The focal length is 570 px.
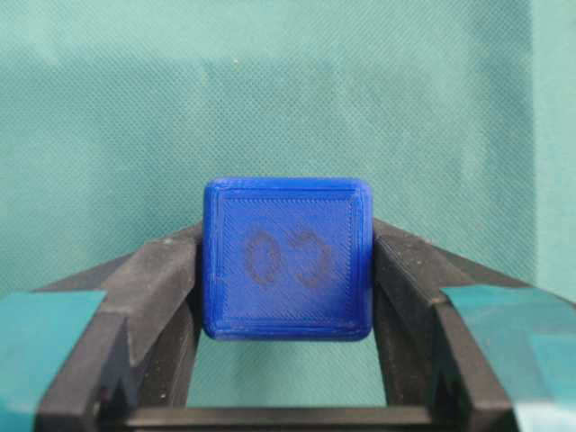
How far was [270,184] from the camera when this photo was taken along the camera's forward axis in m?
0.13

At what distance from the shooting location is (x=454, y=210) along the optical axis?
0.630ft

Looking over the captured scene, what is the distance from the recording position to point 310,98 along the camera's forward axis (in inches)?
7.64

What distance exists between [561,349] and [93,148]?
0.15 m

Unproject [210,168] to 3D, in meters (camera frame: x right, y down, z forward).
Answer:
(-0.023, -0.015, 0.192)

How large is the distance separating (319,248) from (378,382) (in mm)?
76

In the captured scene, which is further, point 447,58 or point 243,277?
point 447,58

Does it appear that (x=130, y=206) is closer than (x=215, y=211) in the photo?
No

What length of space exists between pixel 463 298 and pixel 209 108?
0.12 m

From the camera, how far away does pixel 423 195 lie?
0.631 ft

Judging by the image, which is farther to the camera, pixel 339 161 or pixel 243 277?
pixel 339 161

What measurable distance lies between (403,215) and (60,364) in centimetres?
13.1

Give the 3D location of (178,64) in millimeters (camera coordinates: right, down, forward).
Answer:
(-34, -50, 194)

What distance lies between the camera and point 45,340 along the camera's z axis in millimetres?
88

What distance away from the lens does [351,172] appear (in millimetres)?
193

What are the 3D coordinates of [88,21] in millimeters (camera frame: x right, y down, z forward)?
(-65, -65, 195)

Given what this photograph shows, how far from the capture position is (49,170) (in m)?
0.19

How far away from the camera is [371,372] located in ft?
0.61

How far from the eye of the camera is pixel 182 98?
19.4cm

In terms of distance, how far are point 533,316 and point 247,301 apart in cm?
6.1

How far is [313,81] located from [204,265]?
0.291 feet
